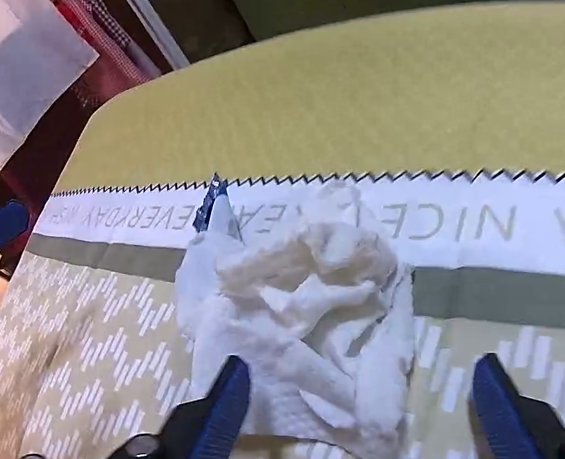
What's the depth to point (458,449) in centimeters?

10.9

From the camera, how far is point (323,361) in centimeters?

13.0

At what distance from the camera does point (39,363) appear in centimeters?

24.7

